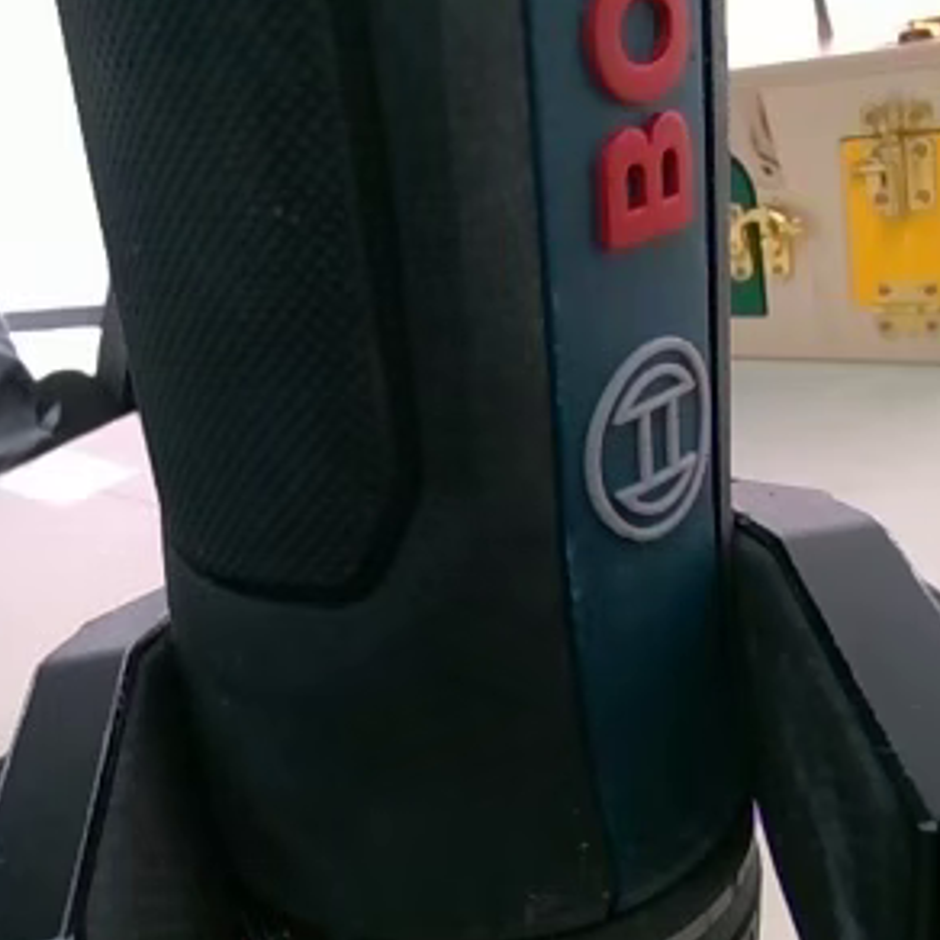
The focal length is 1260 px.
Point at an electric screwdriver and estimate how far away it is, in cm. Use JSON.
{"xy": [391, 20], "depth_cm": 5.8}
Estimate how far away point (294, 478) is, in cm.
6.8
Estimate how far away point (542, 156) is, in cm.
6.1
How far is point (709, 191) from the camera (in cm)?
6.9
